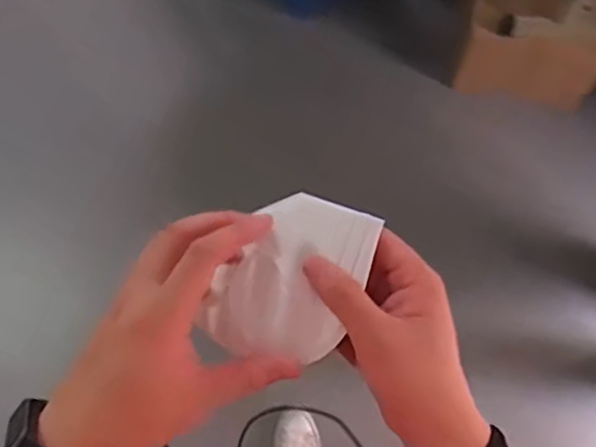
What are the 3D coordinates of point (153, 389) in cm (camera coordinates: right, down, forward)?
(-7.8, 8.9, 33.5)

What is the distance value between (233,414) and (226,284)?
1.224 ft

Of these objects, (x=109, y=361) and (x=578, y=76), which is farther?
(x=578, y=76)

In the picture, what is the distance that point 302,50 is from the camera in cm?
235.7

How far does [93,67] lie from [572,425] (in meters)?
1.765

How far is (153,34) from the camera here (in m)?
2.143

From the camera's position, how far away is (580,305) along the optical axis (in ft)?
5.279

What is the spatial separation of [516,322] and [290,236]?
1504 millimetres

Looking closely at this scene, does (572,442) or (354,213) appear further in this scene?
(572,442)

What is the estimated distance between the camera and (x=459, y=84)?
177.0 cm

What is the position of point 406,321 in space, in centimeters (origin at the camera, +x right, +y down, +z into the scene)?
(6.3, 5.7, 36.4)

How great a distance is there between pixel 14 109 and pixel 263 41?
0.910m

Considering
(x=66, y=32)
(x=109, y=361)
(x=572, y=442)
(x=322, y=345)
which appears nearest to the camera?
(x=109, y=361)

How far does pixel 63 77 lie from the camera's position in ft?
6.579

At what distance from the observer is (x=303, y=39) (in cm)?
233.4

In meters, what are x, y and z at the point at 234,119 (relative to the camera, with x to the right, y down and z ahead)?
(-0.246, -0.399, 2.413)

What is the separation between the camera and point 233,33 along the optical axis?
7.429 ft

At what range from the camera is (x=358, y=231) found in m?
0.383

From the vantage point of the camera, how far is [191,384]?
33.7 centimetres

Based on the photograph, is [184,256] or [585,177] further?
[585,177]

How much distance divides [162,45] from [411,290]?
6.527 ft

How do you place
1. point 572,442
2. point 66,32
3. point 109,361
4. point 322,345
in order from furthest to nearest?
point 66,32
point 572,442
point 322,345
point 109,361

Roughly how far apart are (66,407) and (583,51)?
5.398 ft
